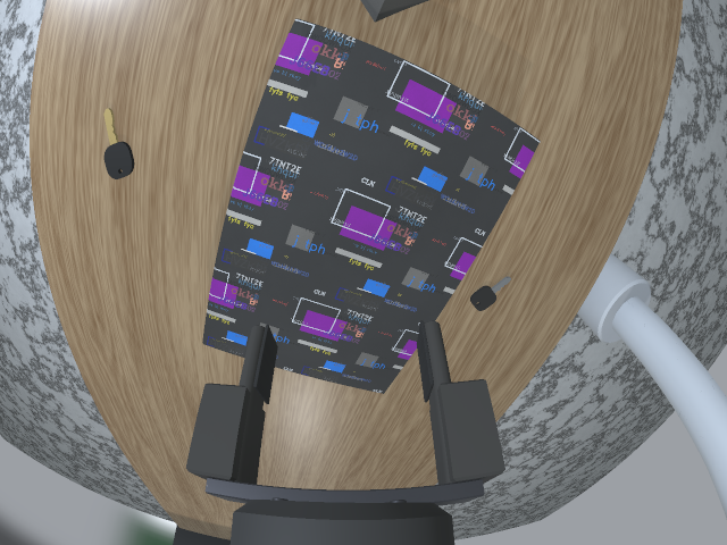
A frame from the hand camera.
**How far is it from the fingertips to the key at pixel column 117, row 151? Round it.**
22 cm

**Does the key at pixel column 487, row 294 appear on the right-hand side relative to the gripper?**
yep

**Tell me whether the spot at column 67, row 216 is left or right of the end effector.**
left

**The gripper needs to line up with the spot at column 524, row 299; what side-to-side move does that take? Round it.**
16 cm to the right

**how far do I still have to push forward to be even with the book at pixel column 357, row 208
Round it.**
8 cm

